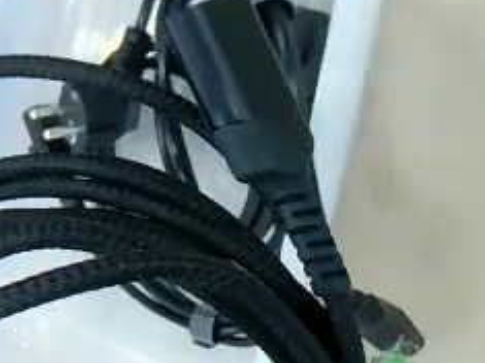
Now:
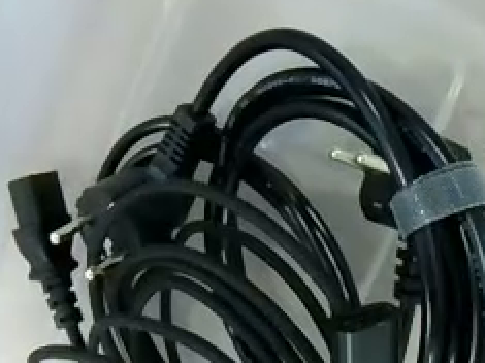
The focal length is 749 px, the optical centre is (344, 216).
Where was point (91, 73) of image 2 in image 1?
[75, 28]
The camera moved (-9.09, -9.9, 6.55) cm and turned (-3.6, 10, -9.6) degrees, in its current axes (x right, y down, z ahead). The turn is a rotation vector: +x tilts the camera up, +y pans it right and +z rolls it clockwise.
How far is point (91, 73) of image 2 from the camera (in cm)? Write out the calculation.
Match in image 1: (75, 28)
Lens distortion: too large to triangulate
Depth by eye ≈ 28.5 cm
